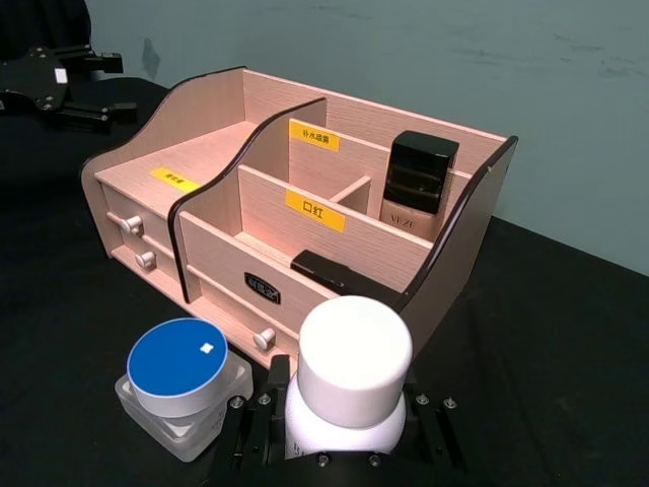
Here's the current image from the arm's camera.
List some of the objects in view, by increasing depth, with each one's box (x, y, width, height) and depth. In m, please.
clear plastic box: [115, 351, 139, 111]; 0.208 m
white jar with blue lid: [127, 318, 101, 100]; 0.212 m
wooden desk organizer: [82, 67, 434, 300]; 0.301 m

